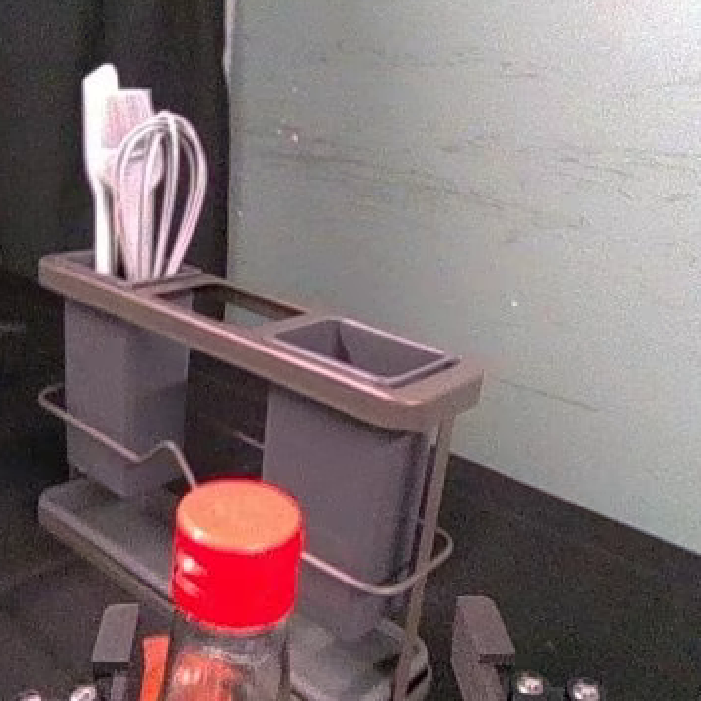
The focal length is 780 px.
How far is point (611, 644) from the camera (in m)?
0.398
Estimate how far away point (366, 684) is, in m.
0.337
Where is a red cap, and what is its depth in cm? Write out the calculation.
Pixel: (239, 526)
Edge pixels: (236, 480), (236, 628)
Size in the image = 628 - 480 = 148 px
Actual size ~ 3.5 cm
Depth = focal length * actual size / size in the image = 780 * 3.5 / 148 = 18.4 cm
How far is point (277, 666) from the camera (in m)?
0.181
